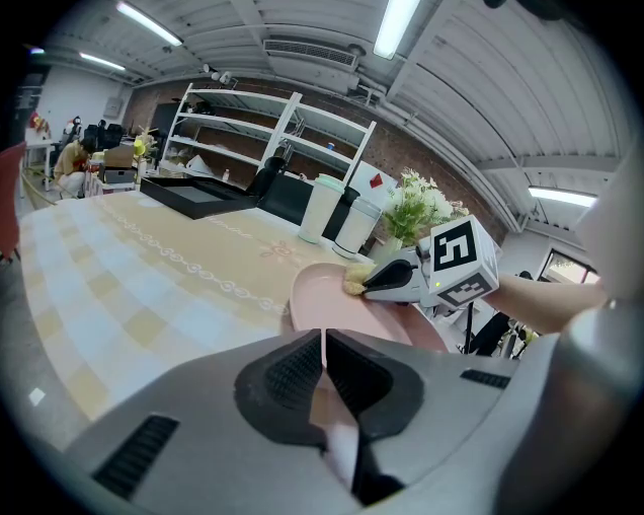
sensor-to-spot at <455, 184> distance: 202.9cm
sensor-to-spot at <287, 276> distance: 24.1cm
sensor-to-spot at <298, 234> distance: 45.1cm
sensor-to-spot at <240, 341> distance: 11.7cm
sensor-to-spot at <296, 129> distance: 190.1cm
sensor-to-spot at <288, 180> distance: 130.4cm
